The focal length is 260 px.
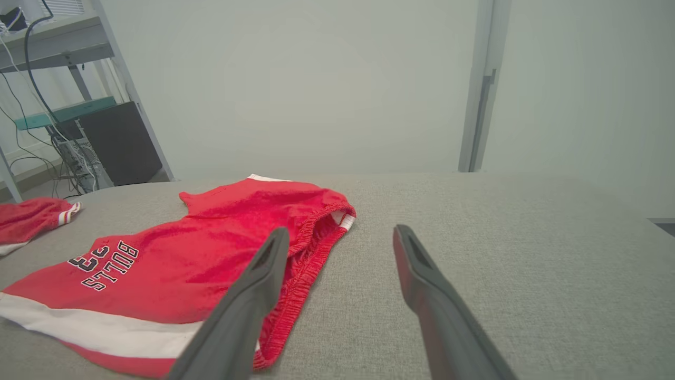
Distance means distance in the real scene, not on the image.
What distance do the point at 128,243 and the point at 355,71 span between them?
0.580 m

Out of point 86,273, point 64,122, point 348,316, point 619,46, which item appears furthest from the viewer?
point 64,122

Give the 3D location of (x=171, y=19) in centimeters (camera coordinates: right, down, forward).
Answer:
(-41.7, -42.8, 64.4)

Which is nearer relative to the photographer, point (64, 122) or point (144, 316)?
point (144, 316)

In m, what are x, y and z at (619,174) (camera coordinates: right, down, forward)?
(0.771, -0.037, 0.675)

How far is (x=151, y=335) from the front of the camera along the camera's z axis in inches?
8.72

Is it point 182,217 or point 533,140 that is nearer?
point 182,217

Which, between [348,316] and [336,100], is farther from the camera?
[336,100]

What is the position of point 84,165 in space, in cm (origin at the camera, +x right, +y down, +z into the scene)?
(-110.7, -9.9, 110.7)

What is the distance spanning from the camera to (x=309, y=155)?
0.782 meters

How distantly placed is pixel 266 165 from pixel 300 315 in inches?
25.49

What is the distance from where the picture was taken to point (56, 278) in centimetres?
26.5

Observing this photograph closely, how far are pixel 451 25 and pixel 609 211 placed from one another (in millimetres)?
484

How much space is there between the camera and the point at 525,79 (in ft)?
1.998

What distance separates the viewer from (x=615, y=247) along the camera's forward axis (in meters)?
0.259

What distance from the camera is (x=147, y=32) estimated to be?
667mm

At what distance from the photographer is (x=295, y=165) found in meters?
0.805

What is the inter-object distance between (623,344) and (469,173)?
1.014 ft

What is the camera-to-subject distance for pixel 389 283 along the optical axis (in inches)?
9.75

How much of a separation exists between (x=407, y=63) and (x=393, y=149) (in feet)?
0.725

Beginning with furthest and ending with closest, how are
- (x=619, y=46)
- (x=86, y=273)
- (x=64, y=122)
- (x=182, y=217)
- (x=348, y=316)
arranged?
(x=64, y=122) → (x=619, y=46) → (x=182, y=217) → (x=86, y=273) → (x=348, y=316)

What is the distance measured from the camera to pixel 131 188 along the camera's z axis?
540 millimetres

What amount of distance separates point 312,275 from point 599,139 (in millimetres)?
827
